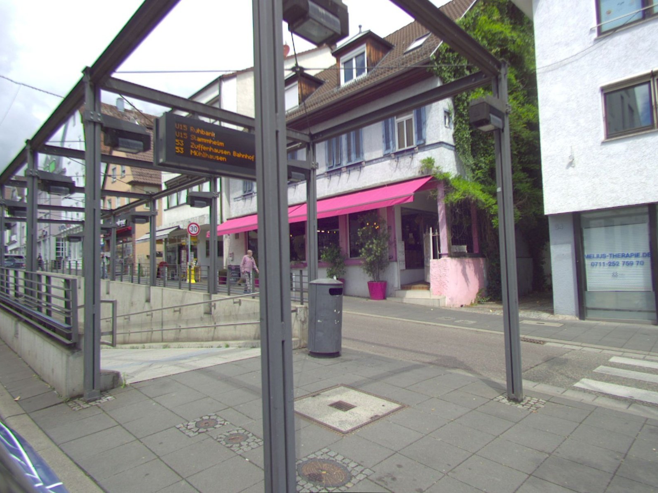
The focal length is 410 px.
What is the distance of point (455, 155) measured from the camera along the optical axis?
1298cm

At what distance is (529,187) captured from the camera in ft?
42.3

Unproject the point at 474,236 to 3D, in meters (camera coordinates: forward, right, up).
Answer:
(13.60, 4.90, 0.35)

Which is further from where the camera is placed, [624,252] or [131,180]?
[131,180]

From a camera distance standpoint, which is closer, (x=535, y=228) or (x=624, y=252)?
(x=624, y=252)

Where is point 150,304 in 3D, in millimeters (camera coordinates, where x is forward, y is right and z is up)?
(10068, -4280, -1357)

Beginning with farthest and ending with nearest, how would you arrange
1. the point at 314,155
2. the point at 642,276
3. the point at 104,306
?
the point at 104,306 > the point at 642,276 > the point at 314,155

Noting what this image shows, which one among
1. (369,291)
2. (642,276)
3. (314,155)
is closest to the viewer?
(314,155)

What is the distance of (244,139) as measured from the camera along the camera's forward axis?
77.2 inches

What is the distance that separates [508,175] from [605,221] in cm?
707

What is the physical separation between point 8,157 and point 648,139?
40.9ft

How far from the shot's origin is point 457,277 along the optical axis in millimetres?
12405

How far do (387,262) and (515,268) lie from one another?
984 cm

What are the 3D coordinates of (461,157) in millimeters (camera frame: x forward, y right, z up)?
(13180, 4330, 2835)

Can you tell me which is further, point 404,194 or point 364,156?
point 364,156

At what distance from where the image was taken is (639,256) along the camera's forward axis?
29.2 ft

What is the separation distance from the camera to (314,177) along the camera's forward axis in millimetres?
6240

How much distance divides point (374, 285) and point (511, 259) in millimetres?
9583

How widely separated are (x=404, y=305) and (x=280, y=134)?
408 inches

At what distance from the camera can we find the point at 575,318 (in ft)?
30.6

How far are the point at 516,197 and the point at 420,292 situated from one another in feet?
29.8

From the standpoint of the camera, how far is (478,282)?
13292 millimetres

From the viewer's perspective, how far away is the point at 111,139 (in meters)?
4.38
